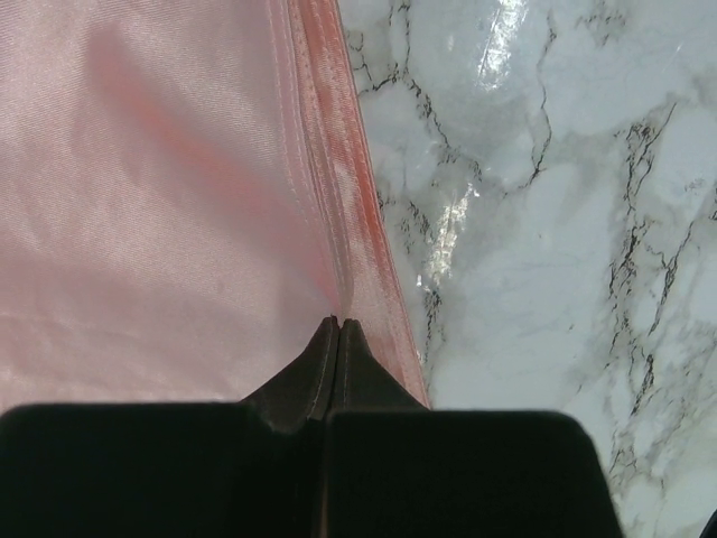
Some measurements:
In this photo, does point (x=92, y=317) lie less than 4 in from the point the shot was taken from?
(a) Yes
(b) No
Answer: (b) No
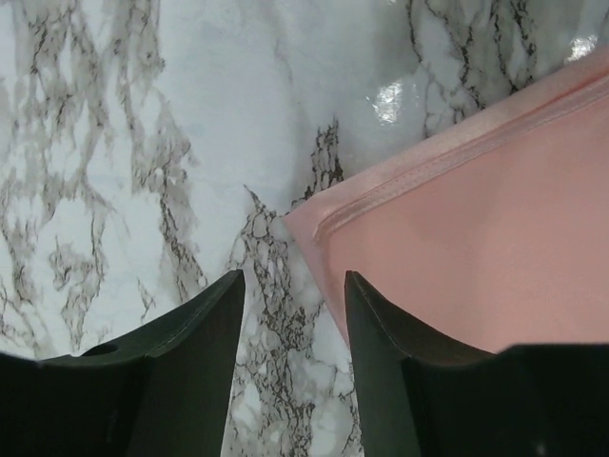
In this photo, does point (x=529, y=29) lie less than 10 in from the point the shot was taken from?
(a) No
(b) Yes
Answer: (b) Yes
